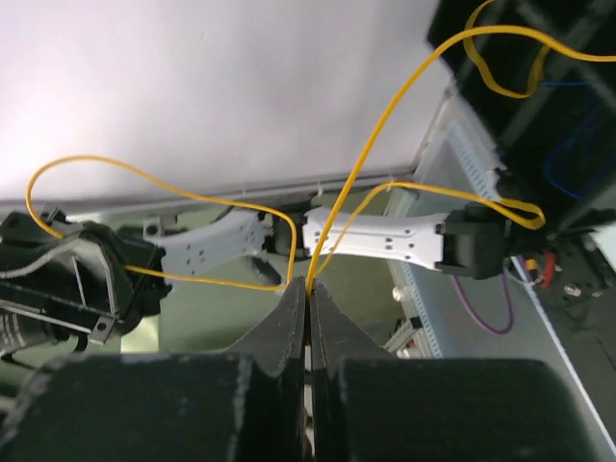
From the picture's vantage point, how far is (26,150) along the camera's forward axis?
0.601 meters

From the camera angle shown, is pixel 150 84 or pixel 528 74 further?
pixel 150 84

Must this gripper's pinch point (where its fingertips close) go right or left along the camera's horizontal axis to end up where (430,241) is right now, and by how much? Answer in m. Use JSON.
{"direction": "right", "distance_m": 0.144}

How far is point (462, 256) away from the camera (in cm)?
43.6

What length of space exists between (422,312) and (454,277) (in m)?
0.195

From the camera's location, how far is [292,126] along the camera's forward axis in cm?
67.5

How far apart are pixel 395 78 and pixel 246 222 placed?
346mm

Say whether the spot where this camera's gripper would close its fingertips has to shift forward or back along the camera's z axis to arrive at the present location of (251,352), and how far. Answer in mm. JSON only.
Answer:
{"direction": "back", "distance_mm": 78}

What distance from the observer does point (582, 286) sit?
43.5cm

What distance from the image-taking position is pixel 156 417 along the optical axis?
0.031 m

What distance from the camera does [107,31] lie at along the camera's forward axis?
47.0 cm

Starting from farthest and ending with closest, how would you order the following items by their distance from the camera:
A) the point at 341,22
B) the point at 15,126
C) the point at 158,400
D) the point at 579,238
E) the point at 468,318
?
the point at 468,318
the point at 15,126
the point at 341,22
the point at 579,238
the point at 158,400

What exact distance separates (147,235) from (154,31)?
0.425 m

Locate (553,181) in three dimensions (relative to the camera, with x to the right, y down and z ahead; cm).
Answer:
(28.4, -6.1, 43.8)

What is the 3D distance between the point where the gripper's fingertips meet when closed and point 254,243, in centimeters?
42.7

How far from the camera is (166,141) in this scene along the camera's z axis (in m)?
0.645

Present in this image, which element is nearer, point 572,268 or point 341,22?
point 572,268

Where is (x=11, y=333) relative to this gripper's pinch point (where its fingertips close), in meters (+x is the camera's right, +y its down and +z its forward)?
(-0.247, 0.066, 0.158)

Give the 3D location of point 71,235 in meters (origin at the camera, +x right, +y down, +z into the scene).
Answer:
(-0.143, 0.001, 0.222)

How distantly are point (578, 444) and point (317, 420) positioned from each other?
0.041m

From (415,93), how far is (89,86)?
1.697 feet

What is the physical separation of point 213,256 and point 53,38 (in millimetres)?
336

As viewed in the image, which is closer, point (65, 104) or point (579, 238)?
point (579, 238)

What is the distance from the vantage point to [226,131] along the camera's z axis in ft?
2.144

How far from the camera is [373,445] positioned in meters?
0.029

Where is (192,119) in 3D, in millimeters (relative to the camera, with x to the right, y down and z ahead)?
(-196, -186, 616)

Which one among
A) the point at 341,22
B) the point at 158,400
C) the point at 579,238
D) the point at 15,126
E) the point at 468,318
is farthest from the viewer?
the point at 468,318
